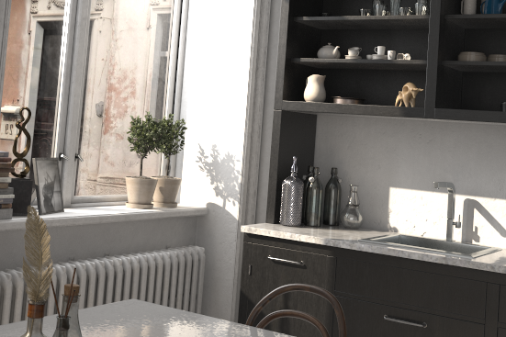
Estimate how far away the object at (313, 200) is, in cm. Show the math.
Opposite edges: (315, 167), (313, 227)
Real size ~ 30.9 cm
Size in the image = sqrt((315 - 313)**2 + (227 - 167)**2) = 60 px
Focal length ~ 810 px
Depth = focal length * real size / size in the image = 810 * 30.9 / 60 = 417.1 cm
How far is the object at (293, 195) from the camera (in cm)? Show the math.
Opposite edges: (295, 156), (290, 226)
Real size ~ 35.5 cm
Size in the image = sqrt((295 - 290)**2 + (226 - 156)**2) = 70 px
Depth = focal length * real size / size in the image = 810 * 35.5 / 70 = 410.8 cm
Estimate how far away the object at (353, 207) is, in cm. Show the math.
Opposite edges: (351, 185), (351, 228)
Real size ~ 22.7 cm
Size in the image = 228 - 185 = 43 px
Depth = focal length * real size / size in the image = 810 * 22.7 / 43 = 427.6 cm
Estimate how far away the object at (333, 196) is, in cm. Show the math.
Opposite edges: (333, 167), (330, 226)
Real size ~ 31.5 cm
Size in the image = sqrt((333 - 330)**2 + (226 - 167)**2) = 59 px
Depth = focal length * real size / size in the image = 810 * 31.5 / 59 = 432.5 cm
